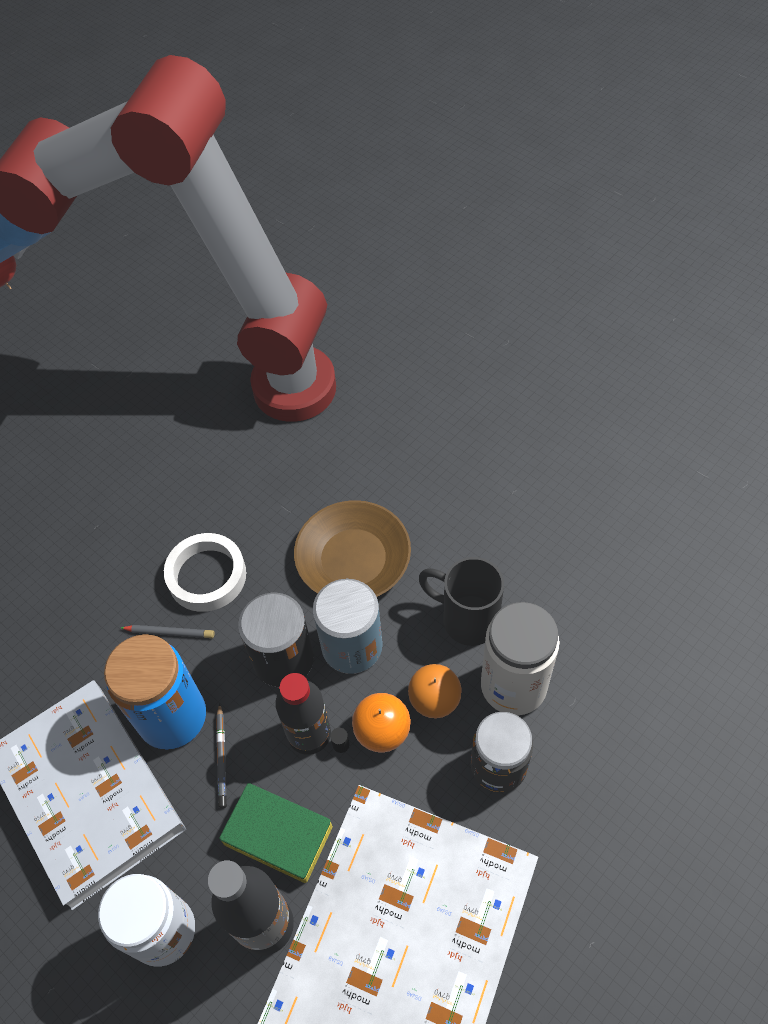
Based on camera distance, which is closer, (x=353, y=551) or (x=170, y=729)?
(x=170, y=729)

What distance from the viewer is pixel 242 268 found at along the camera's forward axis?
1.16m

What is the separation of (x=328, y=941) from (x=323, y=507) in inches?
20.96

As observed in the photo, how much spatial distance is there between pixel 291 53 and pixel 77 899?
150.8cm

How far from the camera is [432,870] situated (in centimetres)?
104.0

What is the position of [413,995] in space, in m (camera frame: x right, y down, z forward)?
(0.030, 0.486, 0.977)

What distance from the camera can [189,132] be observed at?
39.74 inches

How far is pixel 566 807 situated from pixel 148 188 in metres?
1.20

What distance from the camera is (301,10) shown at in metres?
1.90

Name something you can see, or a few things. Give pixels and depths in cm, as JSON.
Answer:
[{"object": "mug", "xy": [470, 591], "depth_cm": 119.5}]

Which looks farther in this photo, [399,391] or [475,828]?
[399,391]

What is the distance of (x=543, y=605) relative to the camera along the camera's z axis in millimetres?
1199

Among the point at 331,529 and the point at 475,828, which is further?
the point at 331,529

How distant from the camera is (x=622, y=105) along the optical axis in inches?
67.05

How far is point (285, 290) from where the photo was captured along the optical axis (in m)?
1.22

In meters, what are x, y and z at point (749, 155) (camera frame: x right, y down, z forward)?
(0.610, -0.595, 1.620)

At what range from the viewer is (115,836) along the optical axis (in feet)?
3.42

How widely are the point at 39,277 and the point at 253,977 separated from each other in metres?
1.09
